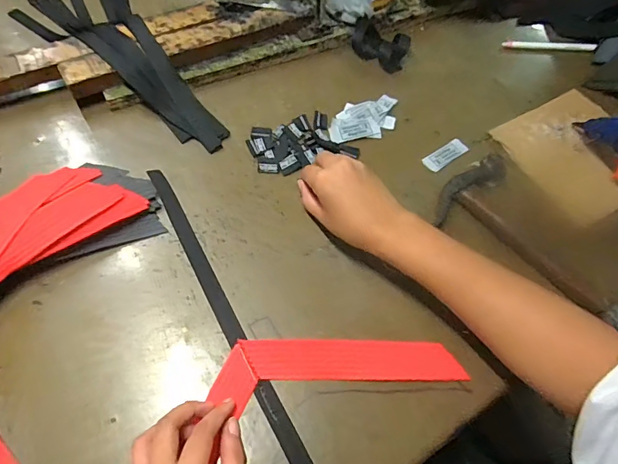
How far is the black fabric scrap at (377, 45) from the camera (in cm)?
59.1
